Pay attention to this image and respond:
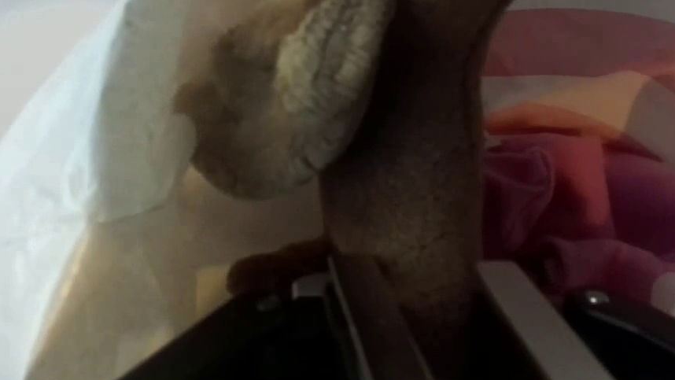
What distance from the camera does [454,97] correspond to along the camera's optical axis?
0.390 feet

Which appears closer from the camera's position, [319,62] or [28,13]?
[319,62]

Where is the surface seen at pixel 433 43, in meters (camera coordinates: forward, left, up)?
(0.114, -0.018, 0.028)

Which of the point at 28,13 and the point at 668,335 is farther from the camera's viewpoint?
the point at 28,13

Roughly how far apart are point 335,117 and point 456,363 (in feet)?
0.20

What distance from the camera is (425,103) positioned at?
11.9cm

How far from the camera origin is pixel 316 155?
0.394 ft

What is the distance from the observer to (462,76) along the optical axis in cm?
11.8

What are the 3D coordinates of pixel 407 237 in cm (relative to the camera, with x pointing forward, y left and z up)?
(12.6, -1.5, -1.0)

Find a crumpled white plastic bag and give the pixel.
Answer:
(31, 212)

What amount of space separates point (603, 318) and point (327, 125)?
0.07 metres

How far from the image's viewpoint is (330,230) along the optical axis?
13.7cm

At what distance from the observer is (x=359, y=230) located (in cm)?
13.0

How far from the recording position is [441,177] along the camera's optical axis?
0.12m

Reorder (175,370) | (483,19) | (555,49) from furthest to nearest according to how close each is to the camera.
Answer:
(555,49) → (483,19) → (175,370)

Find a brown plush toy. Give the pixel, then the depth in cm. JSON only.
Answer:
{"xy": [413, 193], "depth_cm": 12.3}

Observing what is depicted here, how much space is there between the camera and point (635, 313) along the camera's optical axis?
0.408ft

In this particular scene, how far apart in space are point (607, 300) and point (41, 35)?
226mm

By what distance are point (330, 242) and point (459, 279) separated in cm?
3.2
